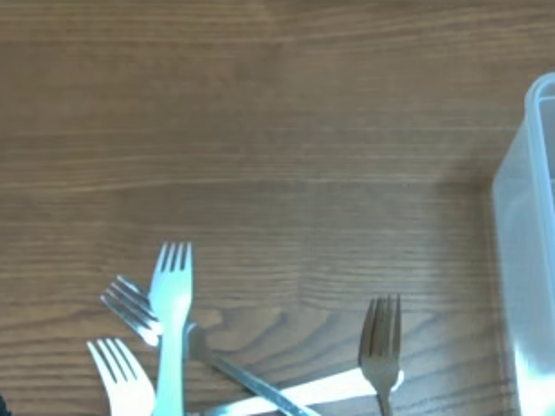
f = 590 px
Q1. Checking: how far is the spot at 545,85 from my camera right now in inches? Reply in plain English.
A1. Seen from the camera, the spot at 545,85 lies at a depth of 12.2 inches.

Q2. I need the actual distance from the spot at 456,170 to the spot at 408,366, not the on-screen one. Answer in inches. Reply in plain English.
A2. The spot at 456,170 and the spot at 408,366 sit about 5.6 inches from each other.

Q3. Depth to the spot at 191,335, please. Answer in inches. Reply in plain English.
A3. The camera is separated from the spot at 191,335 by 13.9 inches.

